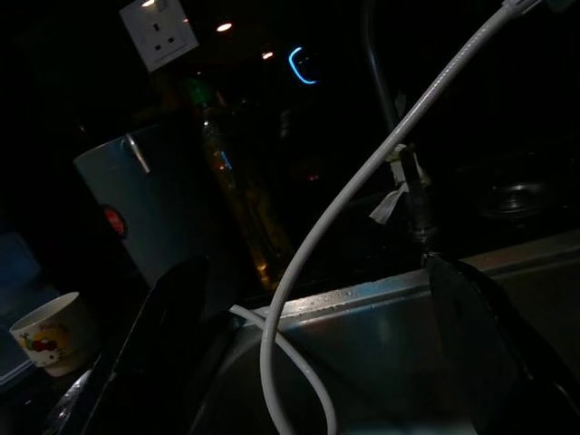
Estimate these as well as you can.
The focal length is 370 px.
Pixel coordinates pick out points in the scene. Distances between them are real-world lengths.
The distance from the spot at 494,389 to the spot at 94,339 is 54.1 centimeters.
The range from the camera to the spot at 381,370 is 41.4 centimeters.
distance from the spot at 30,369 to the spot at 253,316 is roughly 33.8 centimeters
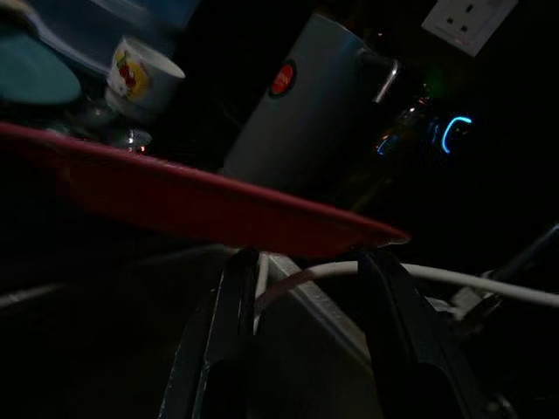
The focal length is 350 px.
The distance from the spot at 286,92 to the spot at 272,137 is 5.7 centimeters.
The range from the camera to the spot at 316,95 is 40.7 centimeters.
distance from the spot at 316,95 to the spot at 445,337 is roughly 36.7 centimeters
